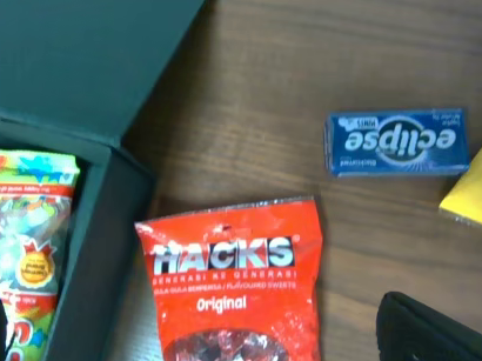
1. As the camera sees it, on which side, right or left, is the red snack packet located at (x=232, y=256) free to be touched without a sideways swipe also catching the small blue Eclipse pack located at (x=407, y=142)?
left
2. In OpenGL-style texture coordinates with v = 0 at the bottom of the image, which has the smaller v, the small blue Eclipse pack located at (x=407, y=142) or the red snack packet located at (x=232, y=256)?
the red snack packet
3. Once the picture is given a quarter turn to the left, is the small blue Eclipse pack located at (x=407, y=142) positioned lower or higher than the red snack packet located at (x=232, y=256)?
higher
